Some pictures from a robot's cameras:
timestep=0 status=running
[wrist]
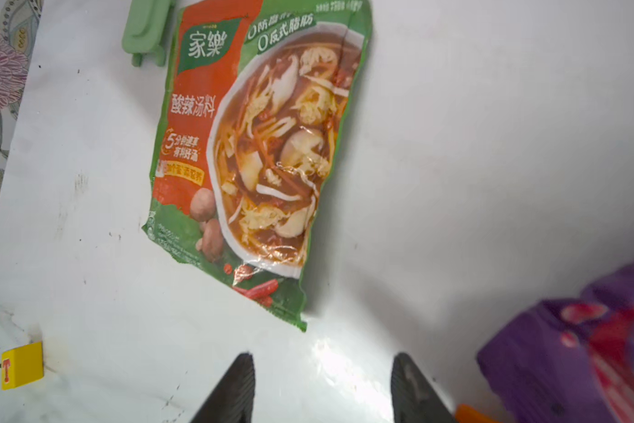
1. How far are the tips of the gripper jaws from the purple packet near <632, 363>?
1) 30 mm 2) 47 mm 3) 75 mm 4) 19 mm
3)
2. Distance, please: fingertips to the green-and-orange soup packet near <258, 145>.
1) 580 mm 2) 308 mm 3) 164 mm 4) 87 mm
4)
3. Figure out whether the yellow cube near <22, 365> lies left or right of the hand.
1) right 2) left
2)
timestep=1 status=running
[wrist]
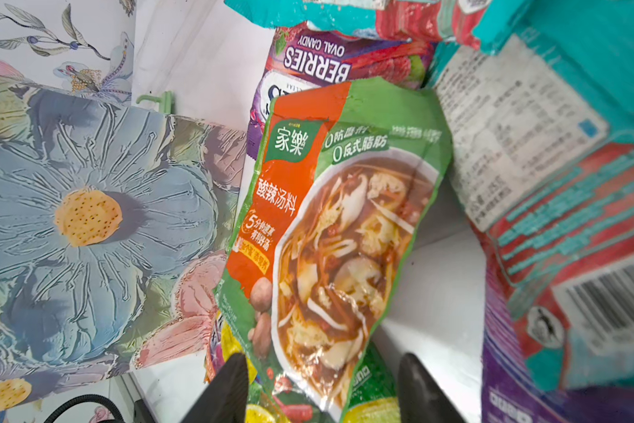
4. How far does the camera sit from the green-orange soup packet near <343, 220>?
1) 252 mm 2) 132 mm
2)
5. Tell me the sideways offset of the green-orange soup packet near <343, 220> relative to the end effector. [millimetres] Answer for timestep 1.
right by 12 mm
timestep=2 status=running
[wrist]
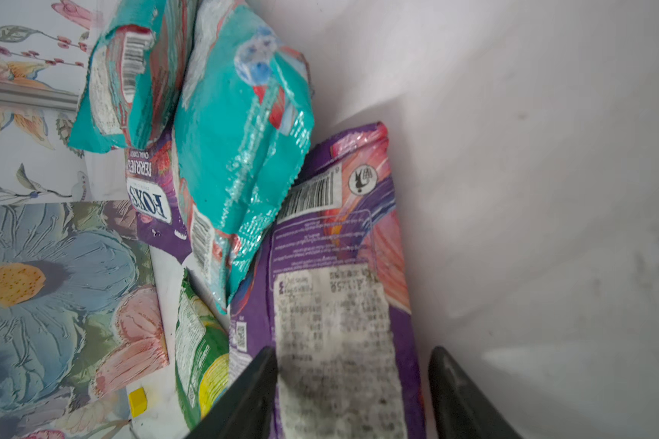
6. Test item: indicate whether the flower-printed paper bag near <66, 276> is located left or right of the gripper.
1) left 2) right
1)
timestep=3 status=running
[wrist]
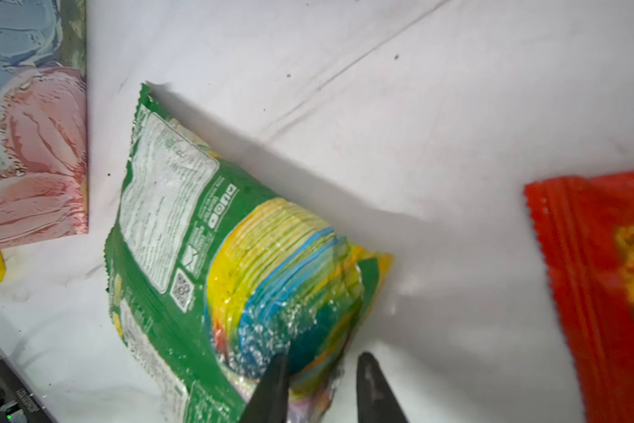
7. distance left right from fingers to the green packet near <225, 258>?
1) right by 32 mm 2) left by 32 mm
2)
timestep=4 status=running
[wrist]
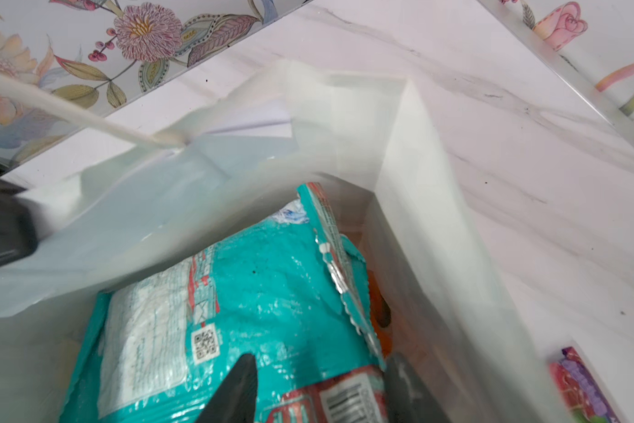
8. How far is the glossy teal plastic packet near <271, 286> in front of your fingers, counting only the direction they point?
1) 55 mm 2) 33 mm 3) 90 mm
2)
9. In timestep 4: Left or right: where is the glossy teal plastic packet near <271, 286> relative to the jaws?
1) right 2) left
2)
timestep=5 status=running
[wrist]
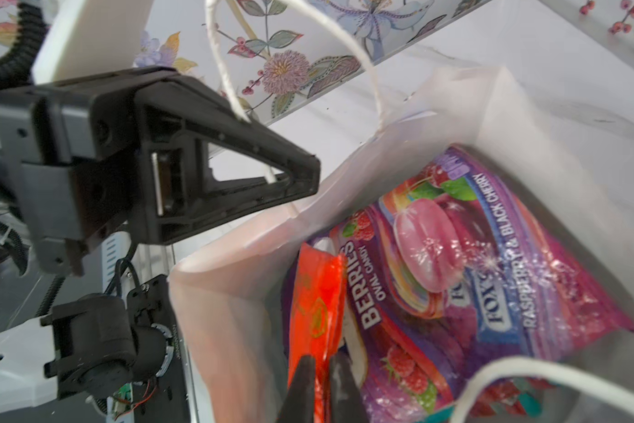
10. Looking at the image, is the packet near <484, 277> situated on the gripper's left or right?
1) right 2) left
1)
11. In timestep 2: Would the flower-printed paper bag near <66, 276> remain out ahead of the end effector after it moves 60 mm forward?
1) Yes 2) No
1)
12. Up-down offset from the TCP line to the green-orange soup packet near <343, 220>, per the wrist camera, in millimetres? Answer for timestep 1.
up by 19 mm
